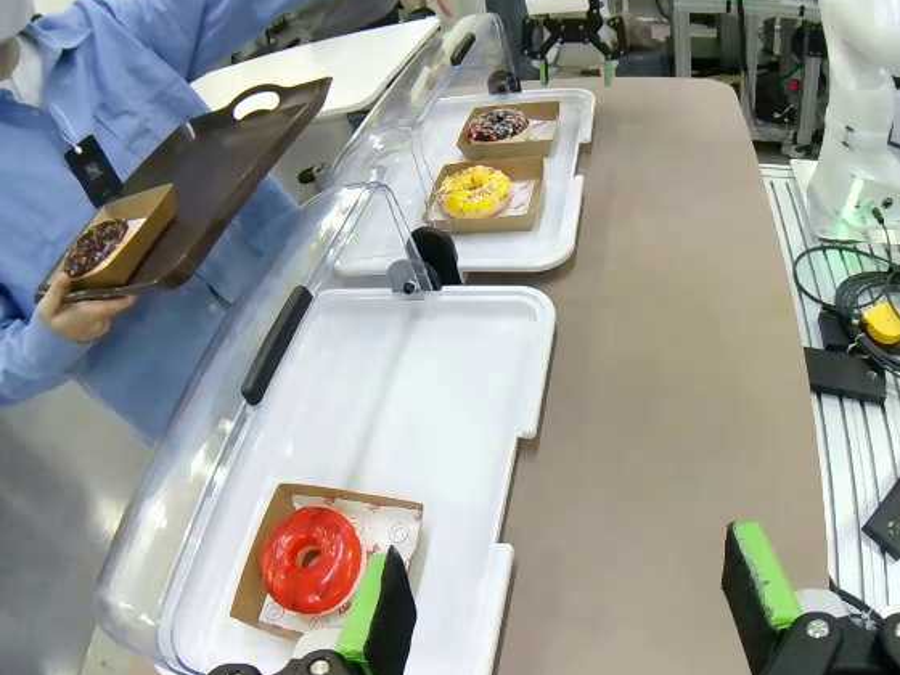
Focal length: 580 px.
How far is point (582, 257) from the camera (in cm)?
67.1
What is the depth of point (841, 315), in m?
0.769
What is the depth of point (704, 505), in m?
0.469
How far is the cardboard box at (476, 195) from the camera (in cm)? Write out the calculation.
Actual size ≈ 14.8 cm
Opposite edges: (430, 198), (542, 193)
Size in pixels = √((542 - 430)² + (198 - 193)²) = 112 px
Depth = focal length · actual size / size in pixels = 580 · 14.8 / 112 = 76.6 cm
